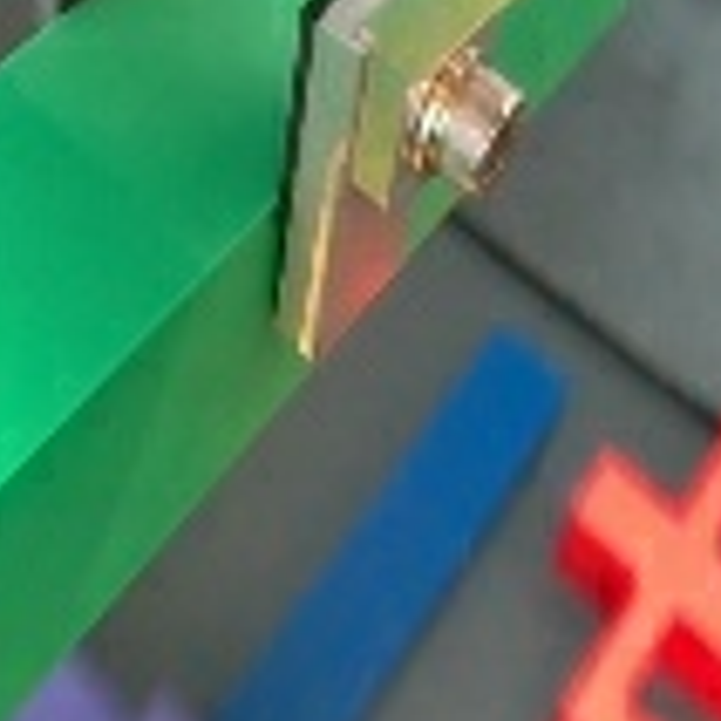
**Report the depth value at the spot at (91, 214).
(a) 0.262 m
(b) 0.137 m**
b

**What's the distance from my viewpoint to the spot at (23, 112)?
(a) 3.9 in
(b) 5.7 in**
b

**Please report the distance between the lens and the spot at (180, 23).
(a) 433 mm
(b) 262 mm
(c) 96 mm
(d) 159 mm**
d

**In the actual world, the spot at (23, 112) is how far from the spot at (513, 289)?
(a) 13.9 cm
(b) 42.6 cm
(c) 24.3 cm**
b

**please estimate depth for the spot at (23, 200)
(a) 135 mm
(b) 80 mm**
a

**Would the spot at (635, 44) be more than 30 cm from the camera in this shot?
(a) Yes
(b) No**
a

